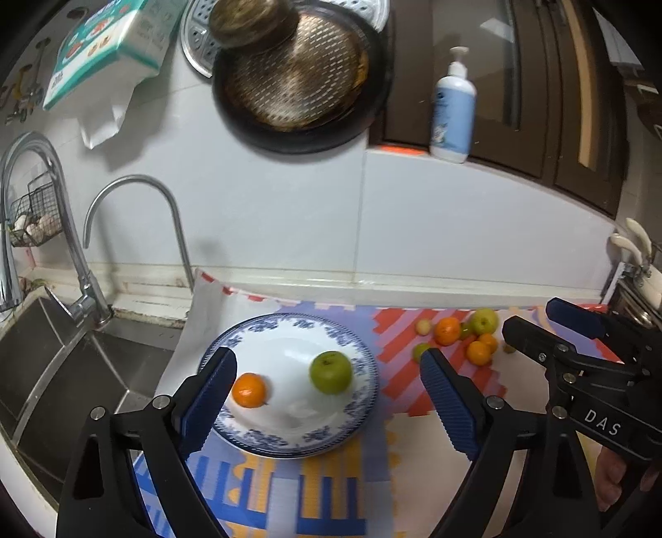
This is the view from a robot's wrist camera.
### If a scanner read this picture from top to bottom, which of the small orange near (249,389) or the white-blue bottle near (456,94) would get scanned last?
the small orange

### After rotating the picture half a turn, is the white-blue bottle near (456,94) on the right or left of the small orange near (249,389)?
left

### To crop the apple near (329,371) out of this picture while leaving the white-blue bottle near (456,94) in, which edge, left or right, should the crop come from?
left

